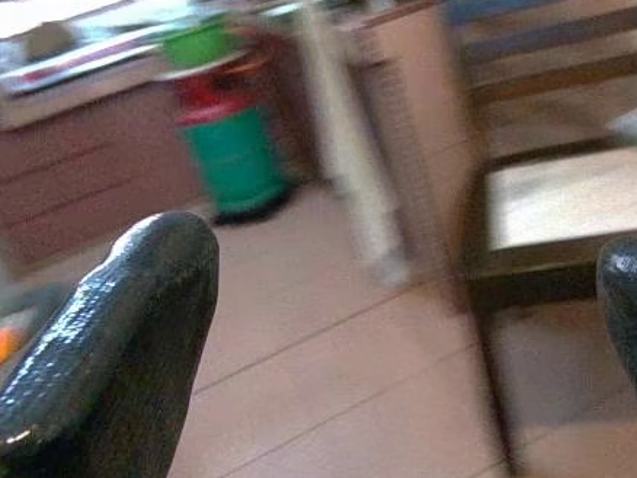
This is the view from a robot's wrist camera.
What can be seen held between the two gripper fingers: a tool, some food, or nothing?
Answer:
nothing
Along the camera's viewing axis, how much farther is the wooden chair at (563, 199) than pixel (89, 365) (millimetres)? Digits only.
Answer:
792
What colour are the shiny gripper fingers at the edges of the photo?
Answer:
black
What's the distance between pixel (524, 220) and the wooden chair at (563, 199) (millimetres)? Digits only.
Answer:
71
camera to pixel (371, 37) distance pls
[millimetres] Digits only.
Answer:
1012
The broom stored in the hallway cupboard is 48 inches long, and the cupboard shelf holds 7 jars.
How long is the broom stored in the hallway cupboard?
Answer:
The broom is 48 inches long.
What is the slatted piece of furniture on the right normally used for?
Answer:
sitting on
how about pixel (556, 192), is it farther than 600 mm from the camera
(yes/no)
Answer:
yes
